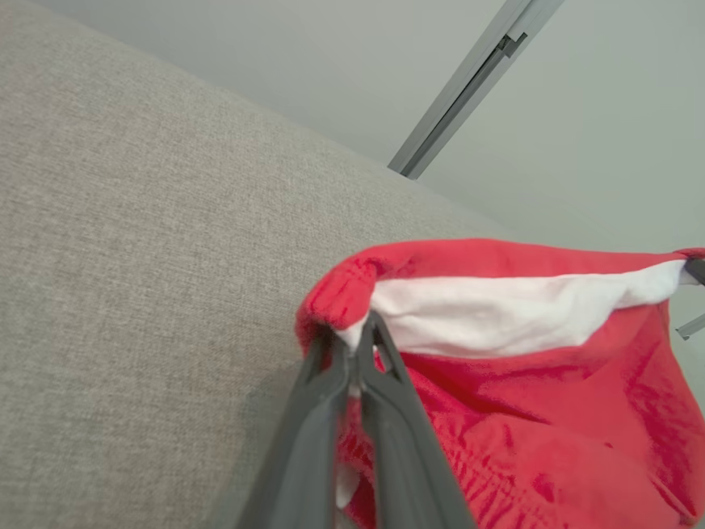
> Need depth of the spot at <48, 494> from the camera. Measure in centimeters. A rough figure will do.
about 9cm
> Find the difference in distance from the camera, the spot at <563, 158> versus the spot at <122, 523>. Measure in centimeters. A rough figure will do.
about 58cm
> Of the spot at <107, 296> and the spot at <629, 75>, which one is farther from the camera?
the spot at <629, 75>
